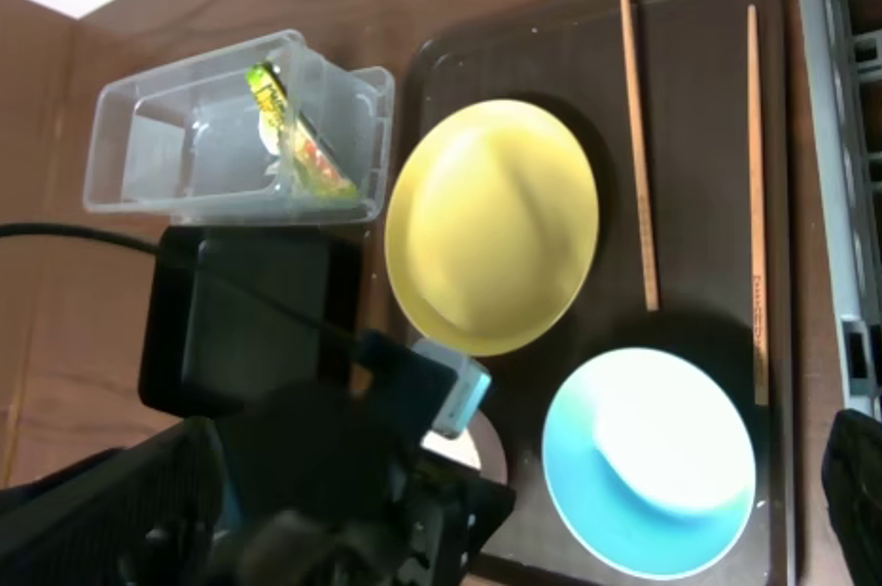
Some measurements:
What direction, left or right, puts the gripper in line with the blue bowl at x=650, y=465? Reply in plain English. It's right for the blue bowl.
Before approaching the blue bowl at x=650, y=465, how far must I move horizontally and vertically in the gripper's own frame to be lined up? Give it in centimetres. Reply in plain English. Go 8.3cm to the right and 20.5cm down.
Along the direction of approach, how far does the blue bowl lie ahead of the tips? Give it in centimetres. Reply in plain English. About 21.0cm along the axis.
